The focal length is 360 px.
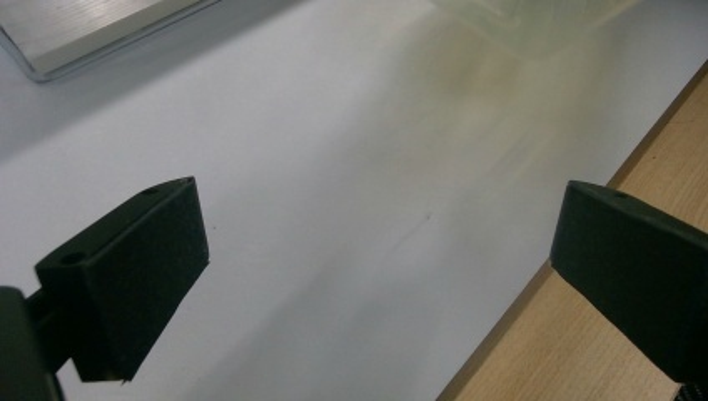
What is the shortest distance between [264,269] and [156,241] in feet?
0.223

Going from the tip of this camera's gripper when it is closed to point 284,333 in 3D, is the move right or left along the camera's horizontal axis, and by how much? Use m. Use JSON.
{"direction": "left", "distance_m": 0.034}

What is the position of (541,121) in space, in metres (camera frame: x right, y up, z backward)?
(0.093, 0.039, -0.178)

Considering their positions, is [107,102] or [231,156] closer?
[231,156]

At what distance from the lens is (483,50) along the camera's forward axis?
0.207 m

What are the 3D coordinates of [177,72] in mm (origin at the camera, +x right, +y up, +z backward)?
(-100, 72, -203)

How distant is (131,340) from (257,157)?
0.370 feet

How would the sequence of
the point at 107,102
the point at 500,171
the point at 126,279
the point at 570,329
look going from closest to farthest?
the point at 126,279 → the point at 570,329 → the point at 500,171 → the point at 107,102

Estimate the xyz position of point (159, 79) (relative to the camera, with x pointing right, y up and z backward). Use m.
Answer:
(-0.109, 0.068, -0.201)

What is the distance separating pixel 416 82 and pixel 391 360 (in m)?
0.140

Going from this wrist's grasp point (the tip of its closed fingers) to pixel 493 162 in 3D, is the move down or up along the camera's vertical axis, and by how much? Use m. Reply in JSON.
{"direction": "up", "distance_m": 0.019}

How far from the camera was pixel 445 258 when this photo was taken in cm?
14.0

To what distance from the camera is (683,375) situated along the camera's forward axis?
0.207 feet

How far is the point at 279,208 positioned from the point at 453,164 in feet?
0.262

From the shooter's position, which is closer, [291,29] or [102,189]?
[102,189]

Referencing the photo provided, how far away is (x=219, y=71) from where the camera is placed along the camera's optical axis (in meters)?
0.203

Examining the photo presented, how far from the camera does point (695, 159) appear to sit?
0.184 metres

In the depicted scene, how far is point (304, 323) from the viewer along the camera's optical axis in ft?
0.420

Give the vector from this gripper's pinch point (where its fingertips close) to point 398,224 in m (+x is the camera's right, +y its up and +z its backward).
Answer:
(0.008, -0.008, -0.037)

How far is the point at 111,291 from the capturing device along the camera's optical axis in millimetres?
62

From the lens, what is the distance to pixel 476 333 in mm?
125

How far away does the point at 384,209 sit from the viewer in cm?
15.3

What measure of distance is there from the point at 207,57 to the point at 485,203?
17.3 cm

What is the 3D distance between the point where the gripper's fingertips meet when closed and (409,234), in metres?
0.039

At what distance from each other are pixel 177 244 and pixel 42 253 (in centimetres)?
10.8

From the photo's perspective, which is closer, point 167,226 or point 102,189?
point 167,226

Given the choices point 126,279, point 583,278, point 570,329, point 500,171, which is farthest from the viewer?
point 500,171
